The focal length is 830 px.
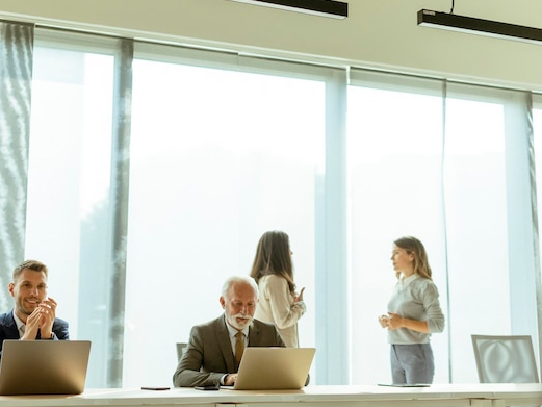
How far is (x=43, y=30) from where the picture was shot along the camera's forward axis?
563cm

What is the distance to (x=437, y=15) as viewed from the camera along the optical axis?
532cm

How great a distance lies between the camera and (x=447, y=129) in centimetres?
692

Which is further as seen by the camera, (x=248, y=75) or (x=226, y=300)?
(x=248, y=75)

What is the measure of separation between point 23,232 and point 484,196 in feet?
12.3

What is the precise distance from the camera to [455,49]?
6.86 metres

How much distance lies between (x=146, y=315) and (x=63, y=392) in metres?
2.48

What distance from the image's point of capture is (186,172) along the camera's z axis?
234 inches

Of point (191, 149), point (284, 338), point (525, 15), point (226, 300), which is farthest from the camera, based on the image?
point (525, 15)

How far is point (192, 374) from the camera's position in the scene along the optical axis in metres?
3.75

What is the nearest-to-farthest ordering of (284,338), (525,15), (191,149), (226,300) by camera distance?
(226,300) → (284,338) → (191,149) → (525,15)

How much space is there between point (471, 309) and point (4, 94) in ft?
13.0

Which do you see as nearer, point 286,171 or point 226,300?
point 226,300

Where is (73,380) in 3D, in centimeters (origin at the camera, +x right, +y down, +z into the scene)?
(-77, 69, 320)

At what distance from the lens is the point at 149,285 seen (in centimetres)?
573

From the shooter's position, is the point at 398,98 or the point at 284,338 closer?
the point at 284,338

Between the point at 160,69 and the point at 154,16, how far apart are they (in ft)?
1.24

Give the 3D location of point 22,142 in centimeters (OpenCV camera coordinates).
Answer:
(-165, -41, 547)

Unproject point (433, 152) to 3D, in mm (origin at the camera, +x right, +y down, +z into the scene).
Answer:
(1327, -417, 6804)

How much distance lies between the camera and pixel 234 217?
6055 mm

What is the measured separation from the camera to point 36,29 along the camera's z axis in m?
5.62

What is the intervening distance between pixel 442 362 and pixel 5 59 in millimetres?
3950

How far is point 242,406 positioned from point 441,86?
14.2 feet
